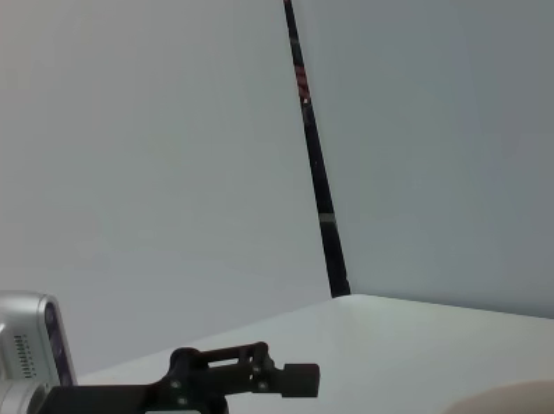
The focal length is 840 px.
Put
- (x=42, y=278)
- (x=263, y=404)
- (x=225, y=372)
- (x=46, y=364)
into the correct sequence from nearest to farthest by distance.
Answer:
(x=225, y=372) → (x=46, y=364) → (x=263, y=404) → (x=42, y=278)

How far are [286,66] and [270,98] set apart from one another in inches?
1.81

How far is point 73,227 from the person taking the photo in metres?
0.89

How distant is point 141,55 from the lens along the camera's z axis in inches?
36.35

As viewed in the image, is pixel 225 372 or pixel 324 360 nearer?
pixel 225 372

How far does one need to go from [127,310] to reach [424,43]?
42.1cm

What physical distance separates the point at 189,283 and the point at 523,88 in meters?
0.42

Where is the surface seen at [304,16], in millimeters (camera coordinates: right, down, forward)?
(33, -230, 1013)

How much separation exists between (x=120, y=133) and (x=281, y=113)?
200 mm

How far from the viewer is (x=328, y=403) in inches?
25.82

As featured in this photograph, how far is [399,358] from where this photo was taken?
737mm

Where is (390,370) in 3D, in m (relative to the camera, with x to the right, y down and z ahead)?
(0.095, 0.137, 0.710)

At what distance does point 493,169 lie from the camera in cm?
79.9

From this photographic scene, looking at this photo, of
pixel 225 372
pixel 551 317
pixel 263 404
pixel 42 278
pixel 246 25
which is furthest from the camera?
pixel 246 25

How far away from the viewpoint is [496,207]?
80.8cm

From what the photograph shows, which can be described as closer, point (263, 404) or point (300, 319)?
point (263, 404)

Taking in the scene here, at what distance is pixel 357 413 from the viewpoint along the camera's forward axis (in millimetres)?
622

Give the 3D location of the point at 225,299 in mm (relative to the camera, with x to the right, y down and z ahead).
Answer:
(-60, 106, 974)

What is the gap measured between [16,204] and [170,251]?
175mm

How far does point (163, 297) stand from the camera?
93.9 centimetres

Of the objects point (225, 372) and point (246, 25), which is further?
point (246, 25)

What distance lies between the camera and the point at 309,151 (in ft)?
3.37

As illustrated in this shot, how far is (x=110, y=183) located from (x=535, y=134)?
438mm
